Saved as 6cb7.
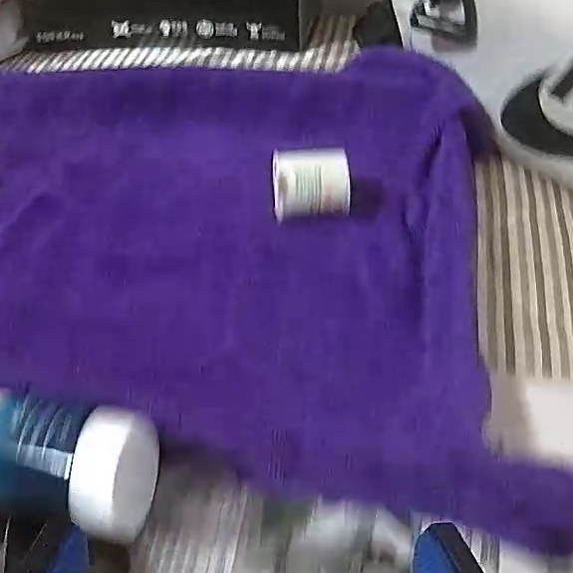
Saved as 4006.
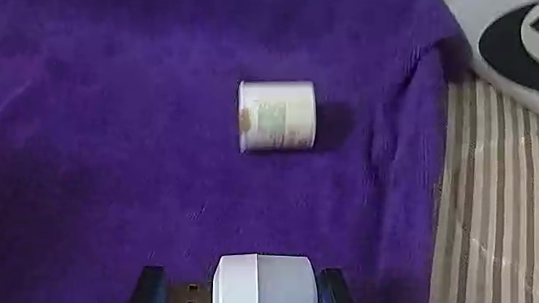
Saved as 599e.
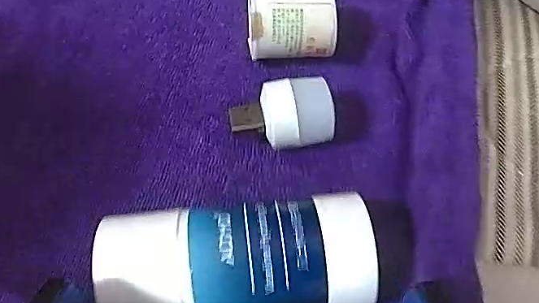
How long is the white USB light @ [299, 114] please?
0.036 meters
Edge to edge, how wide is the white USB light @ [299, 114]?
0.024 meters
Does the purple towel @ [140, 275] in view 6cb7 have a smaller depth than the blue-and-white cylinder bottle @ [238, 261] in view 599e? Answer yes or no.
no
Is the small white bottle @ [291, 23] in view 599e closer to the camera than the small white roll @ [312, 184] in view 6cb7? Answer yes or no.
yes
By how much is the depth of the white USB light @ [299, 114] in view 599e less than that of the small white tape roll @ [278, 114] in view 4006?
0.043 meters
